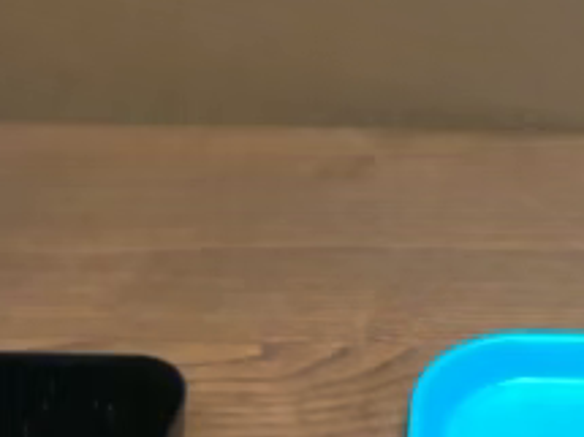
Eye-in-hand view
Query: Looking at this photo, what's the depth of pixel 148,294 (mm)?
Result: That's 454mm.
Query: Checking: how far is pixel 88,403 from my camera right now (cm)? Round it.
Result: 35cm.
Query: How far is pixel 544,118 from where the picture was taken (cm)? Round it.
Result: Estimated at 60cm.
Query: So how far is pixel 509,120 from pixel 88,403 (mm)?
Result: approx 369mm
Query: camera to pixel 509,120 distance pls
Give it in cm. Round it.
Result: Around 61cm.
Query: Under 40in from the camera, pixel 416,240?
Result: Yes.
